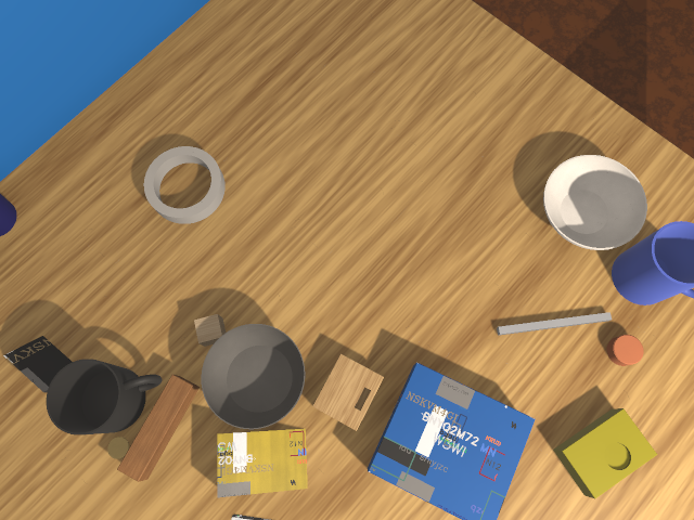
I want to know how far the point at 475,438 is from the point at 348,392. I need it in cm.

15.0

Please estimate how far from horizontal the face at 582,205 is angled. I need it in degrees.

0

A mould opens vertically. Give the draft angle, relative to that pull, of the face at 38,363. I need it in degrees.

45

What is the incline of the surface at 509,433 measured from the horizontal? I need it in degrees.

0

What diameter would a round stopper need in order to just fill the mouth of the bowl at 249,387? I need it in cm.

11.6

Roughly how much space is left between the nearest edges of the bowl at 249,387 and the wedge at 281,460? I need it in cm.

0.9

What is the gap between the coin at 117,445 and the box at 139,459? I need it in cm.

0.9

